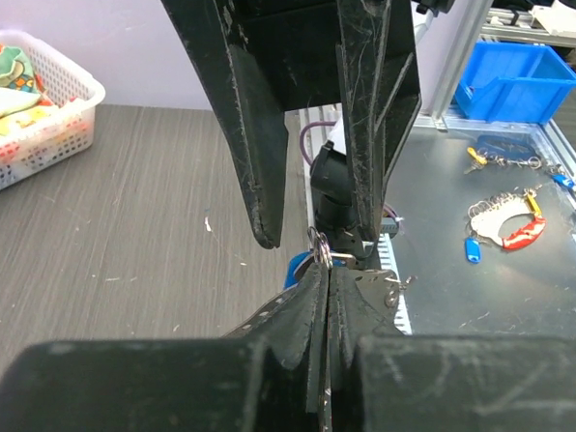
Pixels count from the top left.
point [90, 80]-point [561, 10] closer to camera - Point [90, 80]
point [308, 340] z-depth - 0.079m
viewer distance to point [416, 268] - 0.615m
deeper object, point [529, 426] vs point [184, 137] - Point [184, 137]
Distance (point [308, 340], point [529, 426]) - 0.053m
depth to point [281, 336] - 0.081m
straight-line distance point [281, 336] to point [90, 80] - 0.718m
